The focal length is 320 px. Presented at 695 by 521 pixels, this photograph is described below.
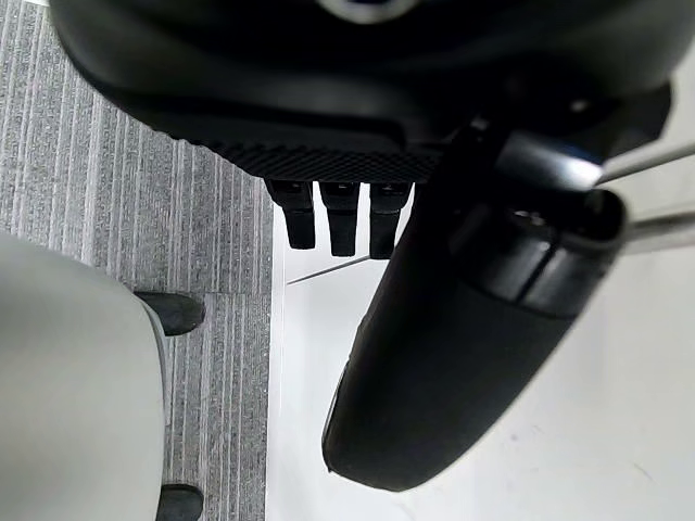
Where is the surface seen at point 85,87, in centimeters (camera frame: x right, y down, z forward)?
(-43.4, -29.4, 50.1)

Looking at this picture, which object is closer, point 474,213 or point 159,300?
point 474,213

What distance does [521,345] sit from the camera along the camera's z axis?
5.0 cm

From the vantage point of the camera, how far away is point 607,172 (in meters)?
0.110

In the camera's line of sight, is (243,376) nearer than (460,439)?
No

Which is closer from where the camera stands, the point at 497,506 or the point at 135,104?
the point at 135,104

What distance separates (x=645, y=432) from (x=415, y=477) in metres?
0.075

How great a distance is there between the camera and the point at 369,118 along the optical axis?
0.048m

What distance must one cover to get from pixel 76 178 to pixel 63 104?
11.6cm

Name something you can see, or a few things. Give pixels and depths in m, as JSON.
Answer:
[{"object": "grey striped floor", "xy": [110, 163], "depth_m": 0.508}]

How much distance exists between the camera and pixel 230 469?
1.786 ft

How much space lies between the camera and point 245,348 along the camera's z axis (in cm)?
57.0

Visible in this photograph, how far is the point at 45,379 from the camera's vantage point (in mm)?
149

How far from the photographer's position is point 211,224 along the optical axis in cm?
56.3

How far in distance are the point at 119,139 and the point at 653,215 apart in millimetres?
662

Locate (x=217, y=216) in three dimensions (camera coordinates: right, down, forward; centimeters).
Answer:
(-25.4, -10.3, 56.8)

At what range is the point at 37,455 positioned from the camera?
5.36 inches

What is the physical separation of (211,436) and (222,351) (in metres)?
0.139
